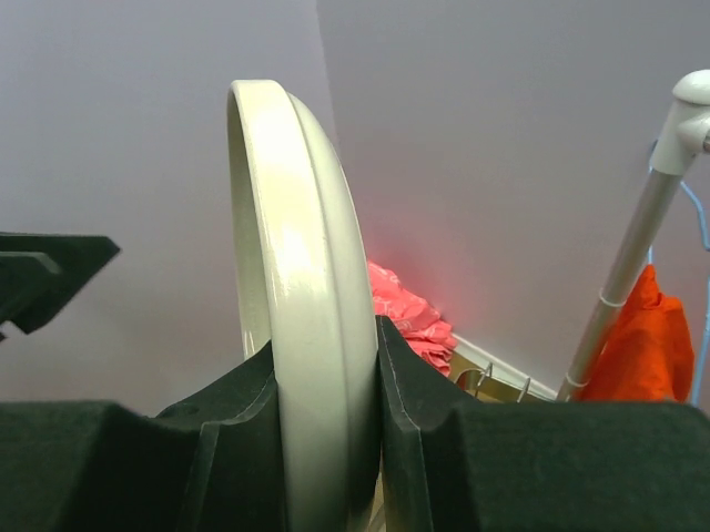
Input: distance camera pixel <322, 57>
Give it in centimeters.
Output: around 72.3 centimeters
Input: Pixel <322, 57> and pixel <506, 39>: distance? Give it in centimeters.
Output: around 32.9 centimeters
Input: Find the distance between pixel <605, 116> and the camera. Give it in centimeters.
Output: around 47.8 centimeters
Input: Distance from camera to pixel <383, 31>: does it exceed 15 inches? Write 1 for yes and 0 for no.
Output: 1
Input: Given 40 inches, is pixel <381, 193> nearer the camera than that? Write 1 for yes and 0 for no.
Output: 1
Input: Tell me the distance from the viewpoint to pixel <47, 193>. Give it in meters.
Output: around 0.509 meters
